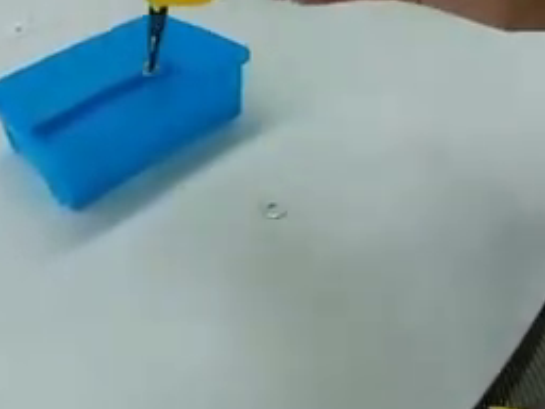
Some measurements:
What's the depth to the point at <233, 135> in mm? No need to be exact.
330
What's the depth to the point at <362, 211> in mm? No need to be exact.
281
What's the depth to the point at <47, 43> in mm? No need to be exact.
438
What's the depth to the point at <492, 177> in mm? No need to be exact.
310
What's the depth to the point at <77, 284> in mm? No need to be exact.
233
What's the depth to the point at <32, 35> in mm? No need to be exact.
454
Find out if the point at <245, 203> is farther than 430 millimetres from the camera
(Y/N)
N
What is the true 3D distance from the point at <245, 203> to the point at <32, 35> in mm? No need to be exact.
376
